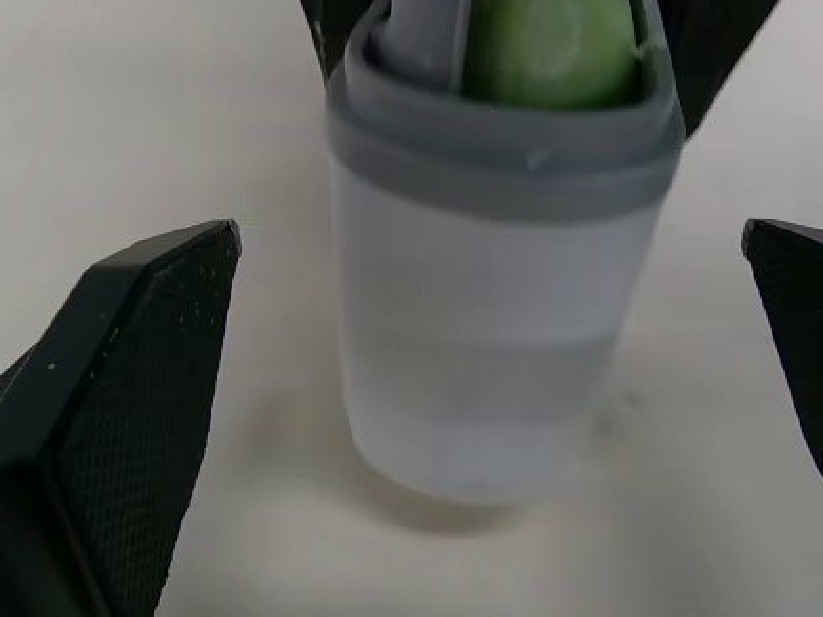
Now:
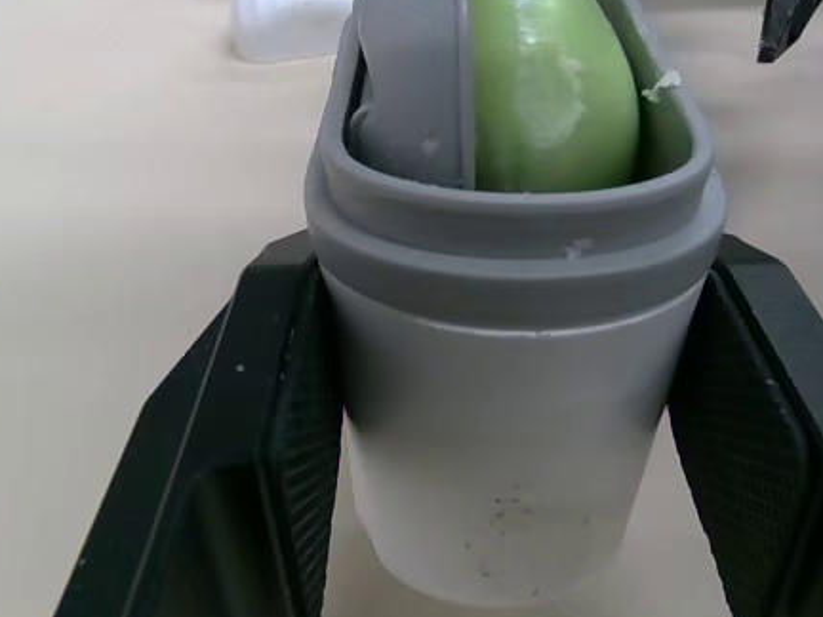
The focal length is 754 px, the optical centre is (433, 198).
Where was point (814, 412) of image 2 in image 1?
on the gripper
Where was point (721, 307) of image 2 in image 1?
on the gripper
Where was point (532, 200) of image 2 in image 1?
moved
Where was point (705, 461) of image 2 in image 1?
on the gripper
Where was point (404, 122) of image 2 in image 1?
moved
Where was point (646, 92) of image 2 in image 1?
on the gripper
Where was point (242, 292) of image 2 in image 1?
on the gripper
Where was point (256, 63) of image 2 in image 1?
out of view
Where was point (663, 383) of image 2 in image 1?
on the gripper
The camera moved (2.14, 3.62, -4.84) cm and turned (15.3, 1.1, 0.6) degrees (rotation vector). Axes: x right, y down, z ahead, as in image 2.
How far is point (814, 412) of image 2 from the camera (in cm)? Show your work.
Match in image 1: it moves with the camera, so can't triangulate
Depth: about 6.1 cm
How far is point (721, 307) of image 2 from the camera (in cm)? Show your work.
Match in image 1: it moves with the camera, so can't triangulate
Depth: about 7.3 cm
